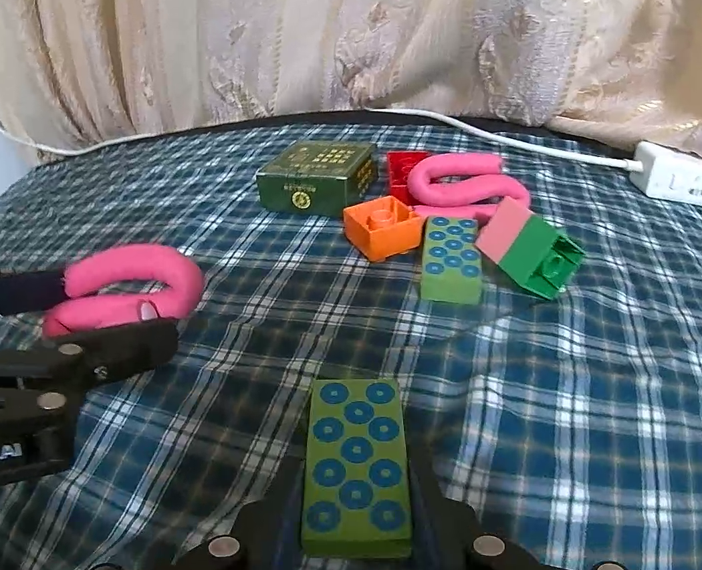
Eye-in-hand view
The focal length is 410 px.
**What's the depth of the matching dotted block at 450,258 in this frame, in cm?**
20.0 centimetres

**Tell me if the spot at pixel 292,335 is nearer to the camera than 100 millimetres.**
nope

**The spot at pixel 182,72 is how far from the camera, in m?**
0.461 metres

